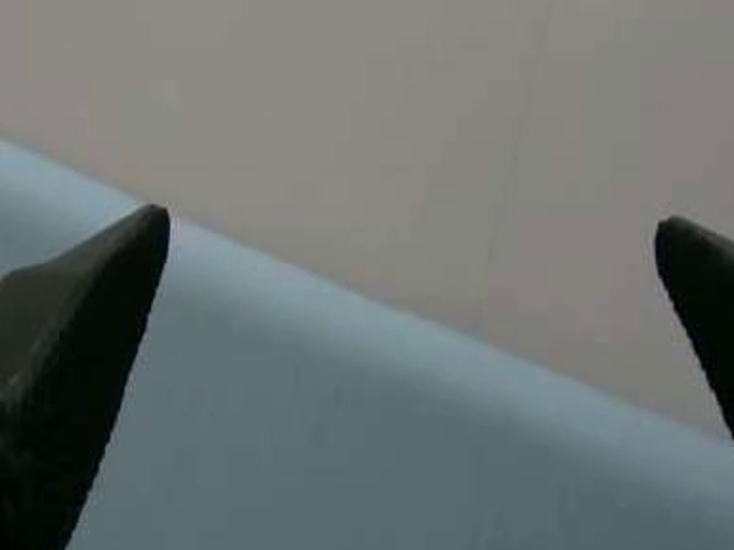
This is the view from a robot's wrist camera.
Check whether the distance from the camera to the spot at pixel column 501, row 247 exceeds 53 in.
No
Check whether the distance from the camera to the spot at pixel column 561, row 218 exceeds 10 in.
Yes
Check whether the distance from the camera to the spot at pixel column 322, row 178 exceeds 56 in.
No
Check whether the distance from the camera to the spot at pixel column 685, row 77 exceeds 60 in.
No
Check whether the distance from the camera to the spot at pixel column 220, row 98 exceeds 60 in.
No
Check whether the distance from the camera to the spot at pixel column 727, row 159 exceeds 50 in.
No
